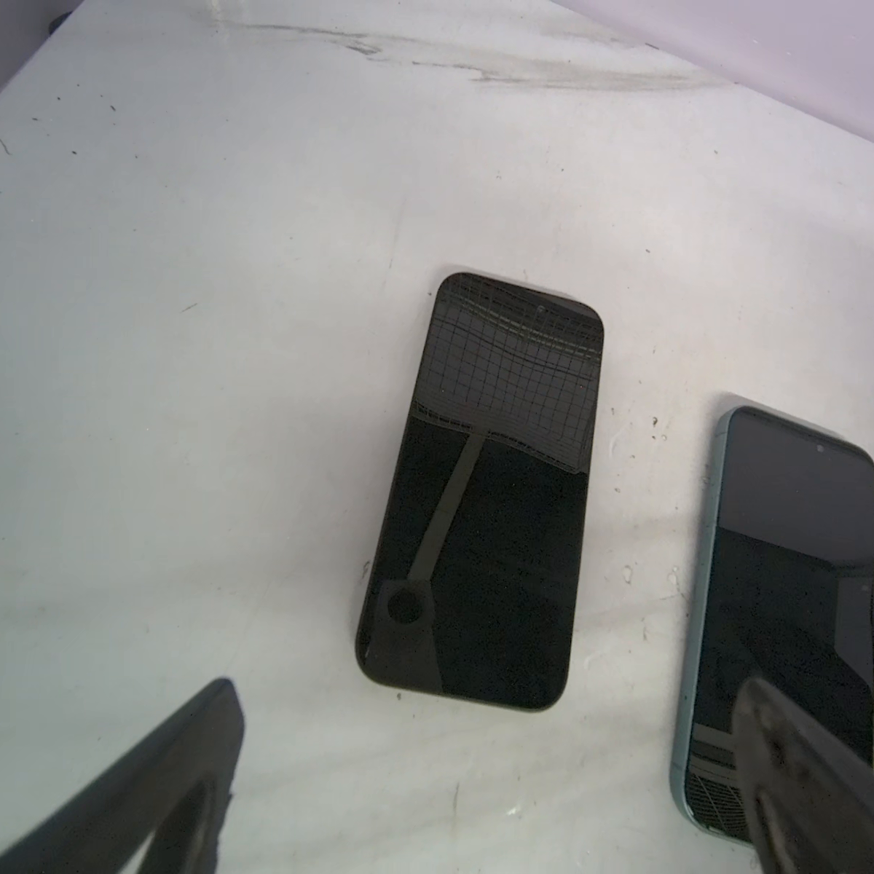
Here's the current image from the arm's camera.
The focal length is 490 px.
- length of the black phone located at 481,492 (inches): 5.9
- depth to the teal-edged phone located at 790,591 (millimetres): 192
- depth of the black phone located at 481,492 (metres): 0.183
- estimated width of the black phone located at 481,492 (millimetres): 73
